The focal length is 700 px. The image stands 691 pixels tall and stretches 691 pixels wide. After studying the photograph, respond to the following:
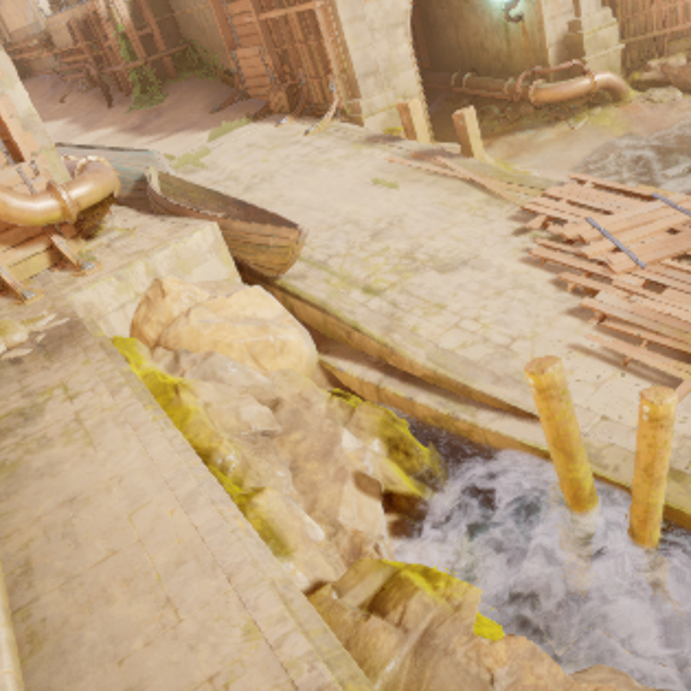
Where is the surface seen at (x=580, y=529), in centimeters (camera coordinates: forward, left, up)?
(800, -282, -221)

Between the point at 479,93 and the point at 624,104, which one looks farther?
the point at 479,93

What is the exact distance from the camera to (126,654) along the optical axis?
175 inches

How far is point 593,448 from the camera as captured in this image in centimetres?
844

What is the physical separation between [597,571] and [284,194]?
11.2 meters

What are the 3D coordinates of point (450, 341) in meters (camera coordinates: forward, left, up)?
(10.89, -1.68, 0.03)

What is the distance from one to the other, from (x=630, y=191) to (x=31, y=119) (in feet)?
35.3

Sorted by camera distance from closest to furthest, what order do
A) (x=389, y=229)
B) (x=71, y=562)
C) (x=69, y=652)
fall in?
(x=69, y=652)
(x=71, y=562)
(x=389, y=229)

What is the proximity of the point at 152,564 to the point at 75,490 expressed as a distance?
5.27ft

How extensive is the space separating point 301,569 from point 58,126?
870 inches

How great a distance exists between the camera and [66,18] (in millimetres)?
26299

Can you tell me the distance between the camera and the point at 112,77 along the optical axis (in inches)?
992

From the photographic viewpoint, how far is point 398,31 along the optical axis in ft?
62.3

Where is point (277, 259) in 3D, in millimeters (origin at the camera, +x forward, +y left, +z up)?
(12827, 1152, 1460)

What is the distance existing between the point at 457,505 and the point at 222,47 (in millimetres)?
18446

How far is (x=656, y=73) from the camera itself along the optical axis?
20628 mm

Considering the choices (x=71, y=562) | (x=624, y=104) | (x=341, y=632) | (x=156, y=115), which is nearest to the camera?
(x=71, y=562)

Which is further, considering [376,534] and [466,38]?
[466,38]

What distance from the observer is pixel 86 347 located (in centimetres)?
930

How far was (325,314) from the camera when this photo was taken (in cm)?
1238

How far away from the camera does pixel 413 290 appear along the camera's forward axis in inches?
481

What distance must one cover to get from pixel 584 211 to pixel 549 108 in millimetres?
9786
